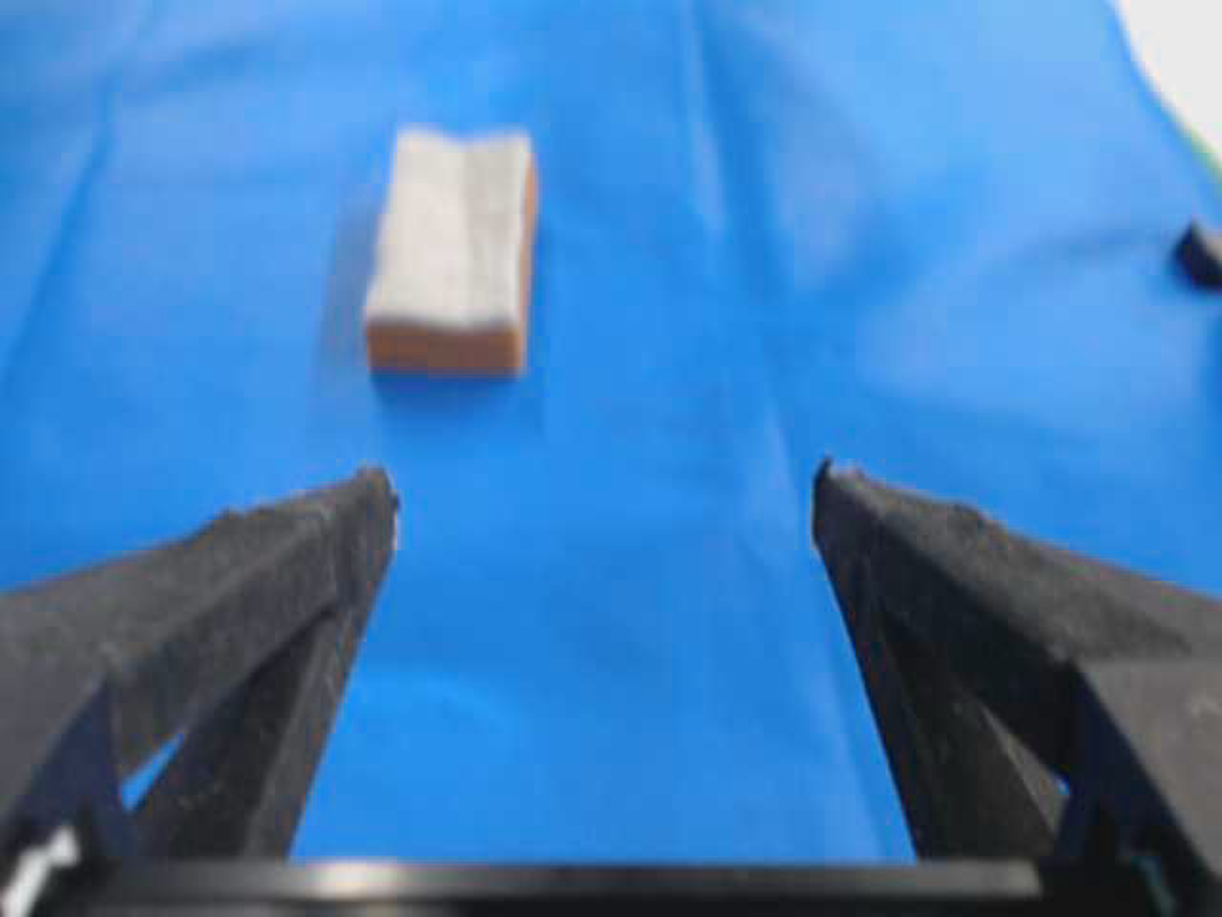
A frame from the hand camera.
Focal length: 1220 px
Query: width of the sponge? In millimetres, please. Digits only.
Result: 56
Query: Which one's further back, the sponge or the blue cloth?
Result: sponge
